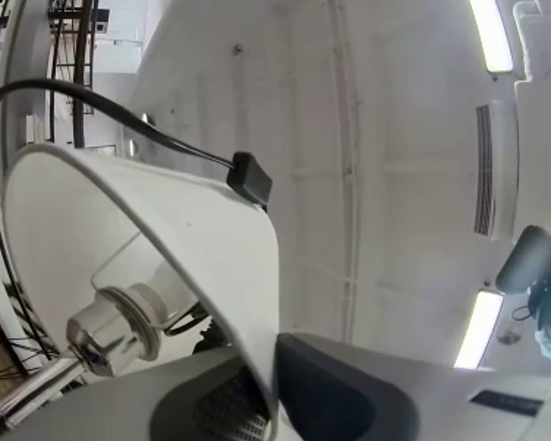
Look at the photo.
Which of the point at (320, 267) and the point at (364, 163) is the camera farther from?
The point at (320, 267).
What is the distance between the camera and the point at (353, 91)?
About 2.22 m.
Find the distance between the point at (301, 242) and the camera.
About 3.16 m.
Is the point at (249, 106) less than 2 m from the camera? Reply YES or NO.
NO.
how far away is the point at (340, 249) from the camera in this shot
About 2.75 m.
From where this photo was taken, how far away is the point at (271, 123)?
About 3.06 m.
